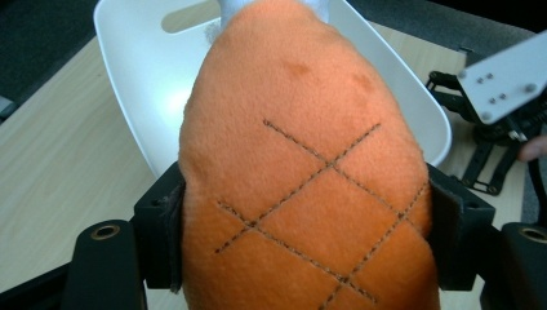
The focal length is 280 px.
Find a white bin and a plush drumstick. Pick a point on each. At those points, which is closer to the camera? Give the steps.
White bin: at (141, 83), depth ≈ 29.0 cm
Plush drumstick: at (303, 175), depth ≈ 6.4 cm
Depths: 6.4 < 29.0
Closer to the camera: plush drumstick
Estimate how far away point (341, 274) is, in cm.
6.3
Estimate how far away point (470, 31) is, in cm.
135.3
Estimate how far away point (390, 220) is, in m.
0.066
